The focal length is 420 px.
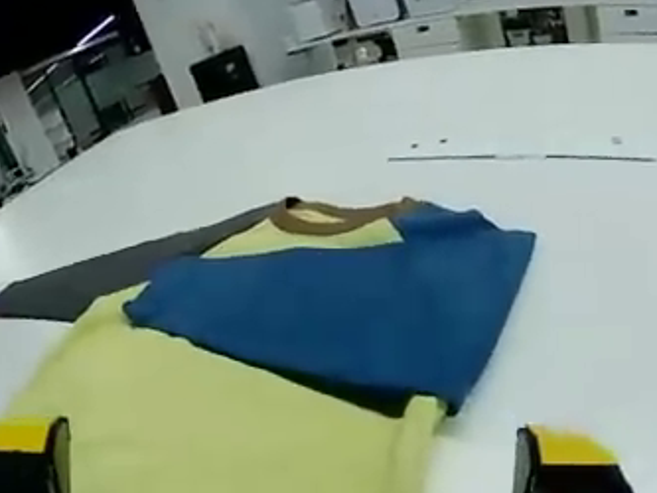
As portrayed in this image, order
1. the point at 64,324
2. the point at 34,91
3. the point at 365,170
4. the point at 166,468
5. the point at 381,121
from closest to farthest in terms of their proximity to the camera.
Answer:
the point at 166,468
the point at 64,324
the point at 365,170
the point at 381,121
the point at 34,91

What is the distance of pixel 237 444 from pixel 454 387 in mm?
112

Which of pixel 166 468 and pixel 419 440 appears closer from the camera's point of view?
pixel 419 440

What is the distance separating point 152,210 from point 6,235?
22.27 inches

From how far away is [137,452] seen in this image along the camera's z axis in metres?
0.200

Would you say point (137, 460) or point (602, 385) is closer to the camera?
point (602, 385)

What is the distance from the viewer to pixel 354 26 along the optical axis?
88.07 inches

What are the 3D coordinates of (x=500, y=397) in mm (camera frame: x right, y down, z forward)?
(84, 73, 181)

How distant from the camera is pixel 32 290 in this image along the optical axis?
44.4 centimetres

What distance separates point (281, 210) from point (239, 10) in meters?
2.515

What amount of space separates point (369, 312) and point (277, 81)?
267.8 centimetres

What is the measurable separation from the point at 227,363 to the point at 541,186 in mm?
284

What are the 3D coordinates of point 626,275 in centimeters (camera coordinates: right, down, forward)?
(18.7, 1.9, 21.1)

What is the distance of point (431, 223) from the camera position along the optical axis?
30.0 cm

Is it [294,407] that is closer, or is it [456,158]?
[294,407]

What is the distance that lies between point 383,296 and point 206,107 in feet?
3.910

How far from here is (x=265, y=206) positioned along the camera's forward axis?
0.413m

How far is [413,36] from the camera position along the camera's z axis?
6.545ft

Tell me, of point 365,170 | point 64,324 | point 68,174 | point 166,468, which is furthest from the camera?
point 68,174

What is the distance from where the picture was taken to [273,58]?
259.6cm

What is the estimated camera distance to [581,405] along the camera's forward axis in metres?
0.160

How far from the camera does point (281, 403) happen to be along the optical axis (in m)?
0.212

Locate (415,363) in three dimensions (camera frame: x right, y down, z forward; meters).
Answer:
(0.044, 0.058, 0.198)
